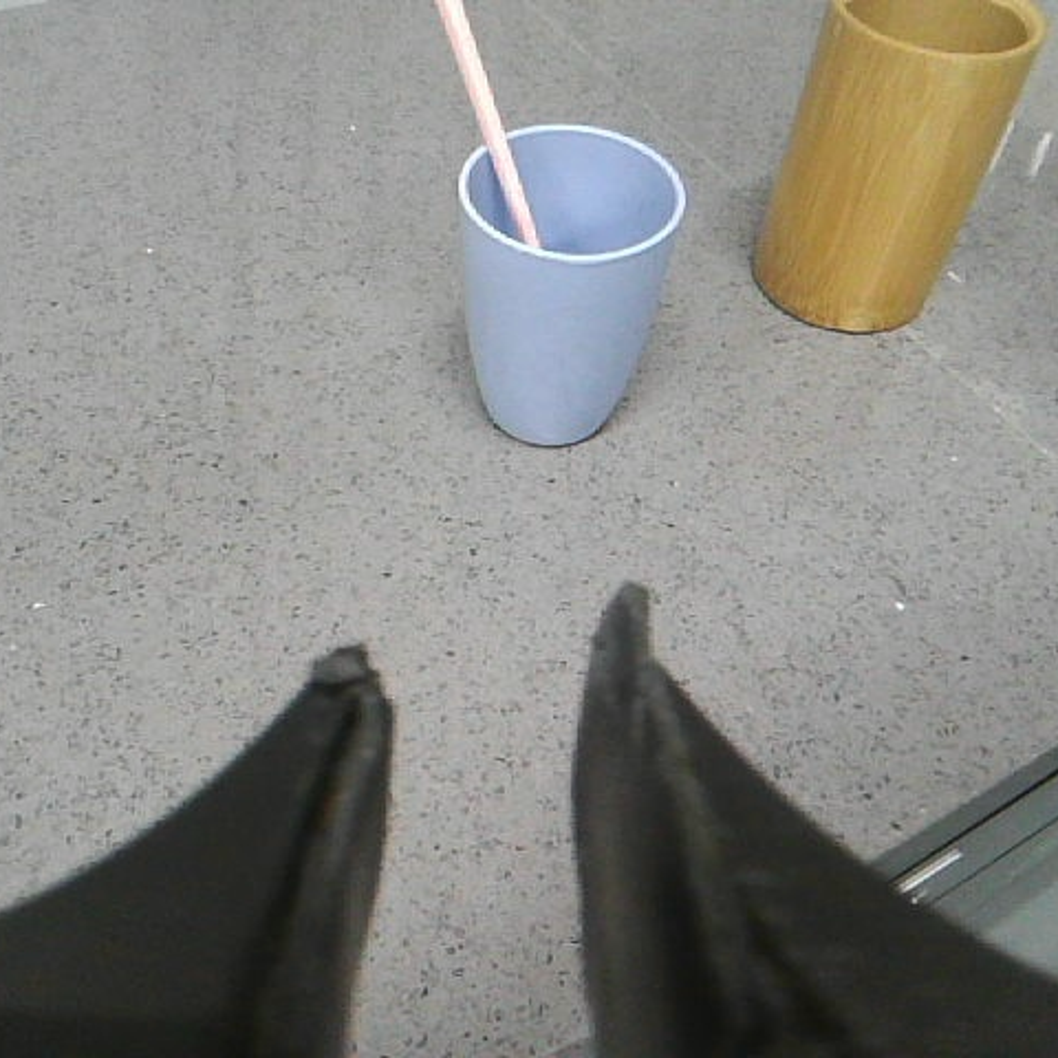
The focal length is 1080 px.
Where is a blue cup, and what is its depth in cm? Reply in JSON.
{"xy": [560, 314], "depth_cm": 36.8}
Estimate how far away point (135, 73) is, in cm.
61.0
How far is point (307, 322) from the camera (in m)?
0.480
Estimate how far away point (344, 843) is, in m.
0.094
